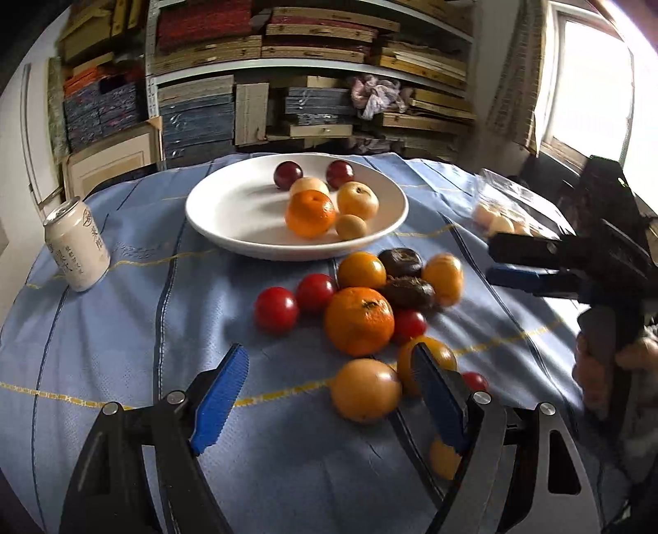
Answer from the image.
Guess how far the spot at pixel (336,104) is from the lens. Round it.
112 cm.
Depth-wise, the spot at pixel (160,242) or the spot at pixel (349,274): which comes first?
The spot at pixel (349,274).
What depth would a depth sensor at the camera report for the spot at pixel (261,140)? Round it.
116 cm.
